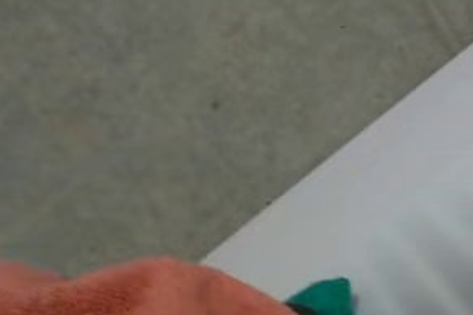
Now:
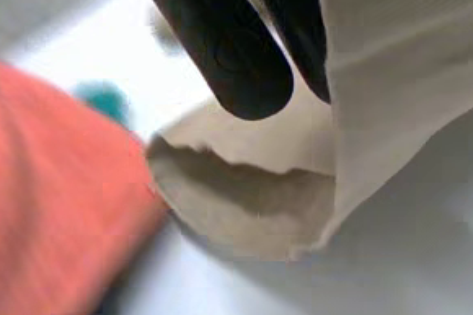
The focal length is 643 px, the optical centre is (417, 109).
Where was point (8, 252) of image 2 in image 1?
out of view
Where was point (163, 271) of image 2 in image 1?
out of view
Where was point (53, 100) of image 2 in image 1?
out of view
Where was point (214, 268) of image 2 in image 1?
out of view
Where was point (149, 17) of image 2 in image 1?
[380, 186]
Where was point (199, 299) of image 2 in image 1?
out of view
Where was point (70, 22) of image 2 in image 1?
[302, 191]
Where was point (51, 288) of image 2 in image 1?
out of view
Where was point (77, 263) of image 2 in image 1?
out of view
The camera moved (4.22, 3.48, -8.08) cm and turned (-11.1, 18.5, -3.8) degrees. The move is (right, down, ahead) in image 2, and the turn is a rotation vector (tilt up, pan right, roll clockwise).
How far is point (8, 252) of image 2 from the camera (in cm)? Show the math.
Match in image 1: out of view, so can't triangulate
Depth by eye ≈ 23.9 cm
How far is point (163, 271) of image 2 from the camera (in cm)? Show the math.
Match in image 1: out of view, so can't triangulate
Depth by eye ≈ 27.9 cm
